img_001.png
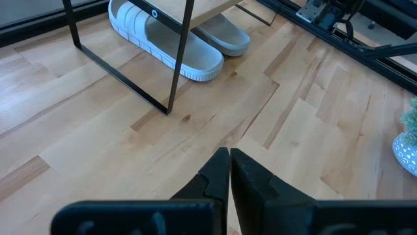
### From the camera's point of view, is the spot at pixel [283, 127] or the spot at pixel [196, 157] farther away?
the spot at pixel [283, 127]

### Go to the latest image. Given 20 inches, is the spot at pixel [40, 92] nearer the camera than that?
yes

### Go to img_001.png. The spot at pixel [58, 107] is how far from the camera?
11 inches

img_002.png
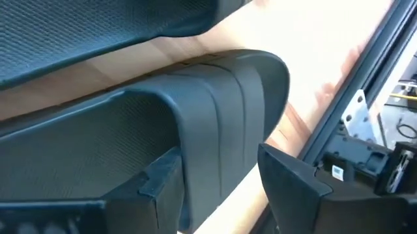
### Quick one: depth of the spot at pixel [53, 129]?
4 inches

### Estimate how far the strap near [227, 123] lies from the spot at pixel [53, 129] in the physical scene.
3 inches

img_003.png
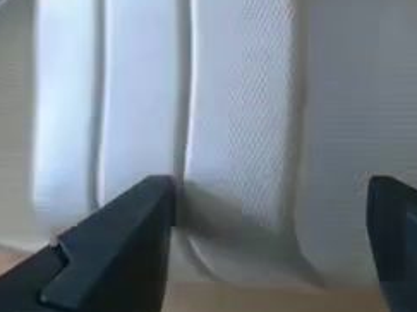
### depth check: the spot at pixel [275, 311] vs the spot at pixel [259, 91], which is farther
the spot at pixel [275, 311]

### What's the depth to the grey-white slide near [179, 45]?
5 inches

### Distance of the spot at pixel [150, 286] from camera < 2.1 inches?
no

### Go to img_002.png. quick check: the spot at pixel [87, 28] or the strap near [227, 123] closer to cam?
the spot at pixel [87, 28]

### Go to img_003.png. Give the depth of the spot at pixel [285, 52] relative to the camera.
4 inches

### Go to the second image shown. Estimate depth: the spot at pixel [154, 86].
4 inches

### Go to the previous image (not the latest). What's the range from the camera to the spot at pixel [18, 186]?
4 inches

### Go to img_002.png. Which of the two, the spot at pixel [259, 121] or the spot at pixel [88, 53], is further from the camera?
the spot at pixel [259, 121]

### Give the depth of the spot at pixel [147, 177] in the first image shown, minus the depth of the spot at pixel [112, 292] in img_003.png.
8 inches

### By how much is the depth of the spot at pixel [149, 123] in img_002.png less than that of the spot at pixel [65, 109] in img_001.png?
6 inches

